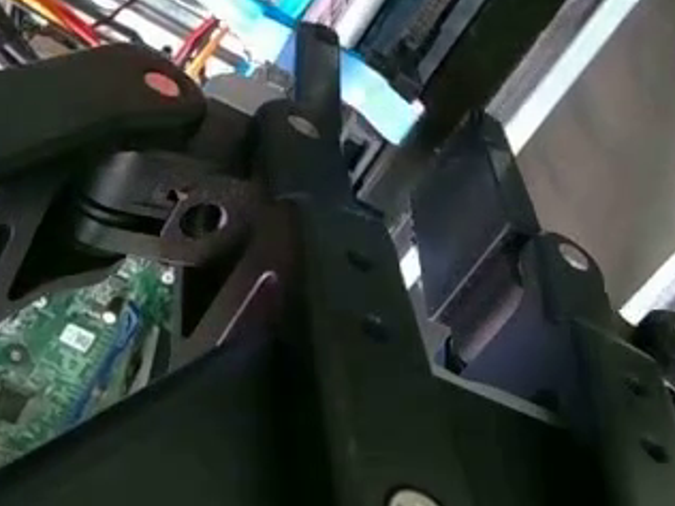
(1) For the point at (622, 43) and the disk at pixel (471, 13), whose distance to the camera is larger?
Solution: point at (622, 43)
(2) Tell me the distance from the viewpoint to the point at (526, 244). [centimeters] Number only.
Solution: 12.1
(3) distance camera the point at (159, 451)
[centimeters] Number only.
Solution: 7.1
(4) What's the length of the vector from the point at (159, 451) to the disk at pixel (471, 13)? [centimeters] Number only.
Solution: 11.0
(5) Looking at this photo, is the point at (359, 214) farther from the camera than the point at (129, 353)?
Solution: no
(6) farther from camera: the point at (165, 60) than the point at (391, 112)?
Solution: no
